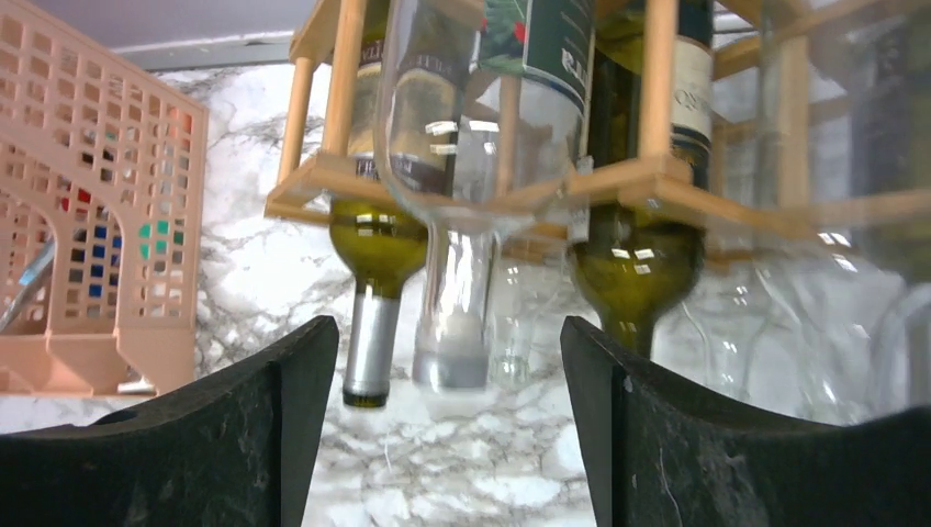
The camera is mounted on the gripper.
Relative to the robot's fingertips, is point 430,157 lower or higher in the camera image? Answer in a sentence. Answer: Point 430,157 is higher in the camera image.
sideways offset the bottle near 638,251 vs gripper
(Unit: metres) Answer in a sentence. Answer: Centering the tool tip on the bottle near 638,251 calls for a sideways translation of 0.093 m right.
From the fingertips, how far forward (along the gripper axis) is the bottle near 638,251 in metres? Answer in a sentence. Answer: Projected onto the approach axis, the distance from the fingertips to the bottle near 638,251 comes to 0.081 m.
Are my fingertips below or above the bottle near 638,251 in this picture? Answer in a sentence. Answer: The fingertips appear below the bottle near 638,251 in the picture.
